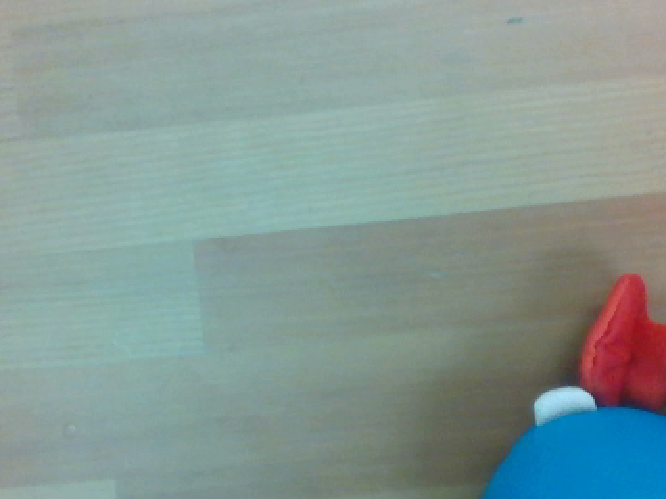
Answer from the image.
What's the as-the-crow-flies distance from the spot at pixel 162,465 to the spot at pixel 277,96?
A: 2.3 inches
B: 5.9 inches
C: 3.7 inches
B: 5.9 inches
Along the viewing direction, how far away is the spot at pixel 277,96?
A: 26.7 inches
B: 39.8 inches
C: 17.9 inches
C: 17.9 inches
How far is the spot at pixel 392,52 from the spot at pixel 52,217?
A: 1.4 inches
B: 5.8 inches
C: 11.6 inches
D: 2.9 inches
B: 5.8 inches
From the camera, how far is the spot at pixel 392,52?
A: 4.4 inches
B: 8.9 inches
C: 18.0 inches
C: 18.0 inches
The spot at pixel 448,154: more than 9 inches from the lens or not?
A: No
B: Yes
B: Yes
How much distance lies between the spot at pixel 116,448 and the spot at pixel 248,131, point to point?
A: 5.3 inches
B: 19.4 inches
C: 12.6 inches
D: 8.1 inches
A: 5.3 inches
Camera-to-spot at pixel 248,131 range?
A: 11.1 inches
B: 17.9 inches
B: 17.9 inches
